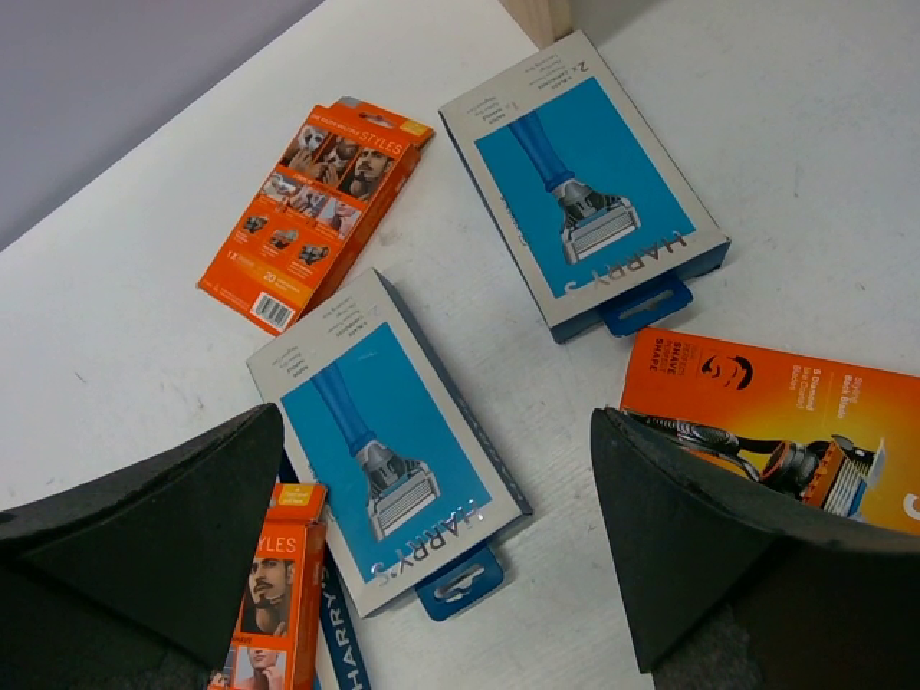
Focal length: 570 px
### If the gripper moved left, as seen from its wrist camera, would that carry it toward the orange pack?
Yes

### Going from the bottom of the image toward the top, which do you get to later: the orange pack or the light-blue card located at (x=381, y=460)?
The orange pack

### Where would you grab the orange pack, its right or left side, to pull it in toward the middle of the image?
Right

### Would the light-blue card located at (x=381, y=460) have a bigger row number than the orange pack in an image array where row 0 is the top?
Yes

